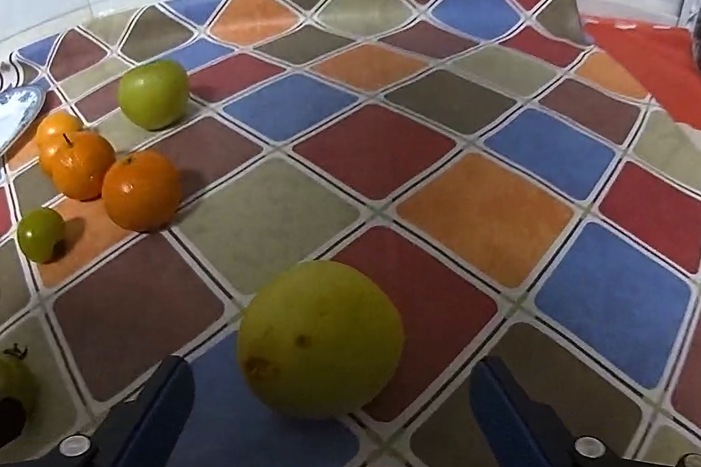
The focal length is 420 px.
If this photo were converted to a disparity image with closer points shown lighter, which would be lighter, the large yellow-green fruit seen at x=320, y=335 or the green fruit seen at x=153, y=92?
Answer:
the large yellow-green fruit
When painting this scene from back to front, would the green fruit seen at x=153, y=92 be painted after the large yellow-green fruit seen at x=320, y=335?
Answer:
no
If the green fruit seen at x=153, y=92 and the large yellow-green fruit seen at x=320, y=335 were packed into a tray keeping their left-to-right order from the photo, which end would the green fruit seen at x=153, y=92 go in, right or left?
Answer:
left
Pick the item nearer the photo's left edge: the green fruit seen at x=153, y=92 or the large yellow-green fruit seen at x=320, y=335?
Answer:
the green fruit
